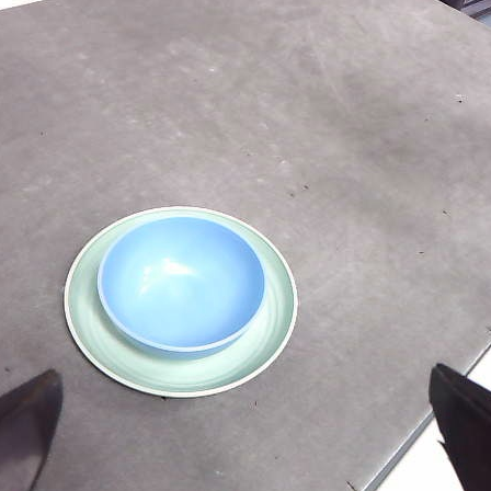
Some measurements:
Image-frame direction for moving the plate at <148, 373> into line with the gripper: left or right?

right

Would the bowl at <180, 277> need to travel left to come in line with the gripper, which stays still? Answer yes or no.

no

Advancing 7 in: do the gripper fingertips pass the bowl at <180, 277>? Answer yes or no.

no

In the image, does the plate at <148, 373> appear up or down from the bowl at <180, 277>?

down

